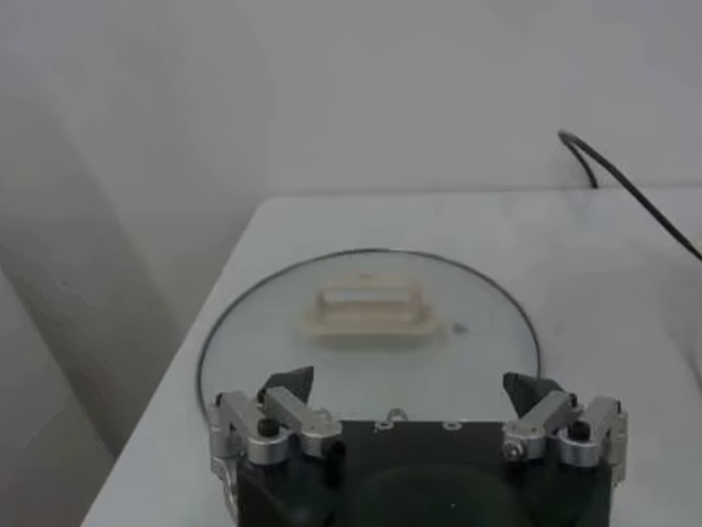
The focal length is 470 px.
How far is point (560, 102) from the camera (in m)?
0.565
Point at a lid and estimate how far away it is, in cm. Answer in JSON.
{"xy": [429, 373], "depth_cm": 36.6}
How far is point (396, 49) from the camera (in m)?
0.532
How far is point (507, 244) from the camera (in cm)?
51.8
